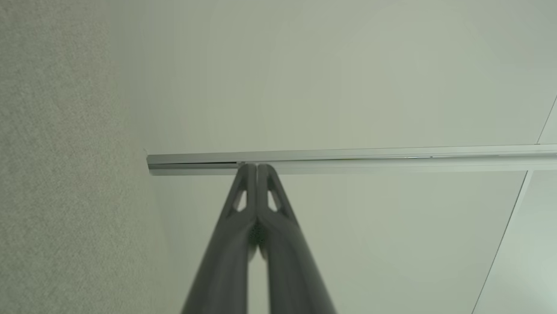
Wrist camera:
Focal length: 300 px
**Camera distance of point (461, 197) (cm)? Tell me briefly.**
Seen from the camera, point (461, 197) lies at a depth of 83.8 centimetres.

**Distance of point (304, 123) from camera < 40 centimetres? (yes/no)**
No.

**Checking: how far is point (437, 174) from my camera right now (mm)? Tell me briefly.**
The range from the camera to point (437, 174) is 805 millimetres.

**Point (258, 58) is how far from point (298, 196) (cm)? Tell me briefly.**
As the crow flies, point (298, 196) to point (258, 58) is 38.0 centimetres.

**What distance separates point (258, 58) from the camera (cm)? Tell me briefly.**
Point (258, 58) has a depth from the camera of 64.0 centimetres.

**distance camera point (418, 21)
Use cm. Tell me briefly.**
The range from the camera to point (418, 21) is 62.6 centimetres.

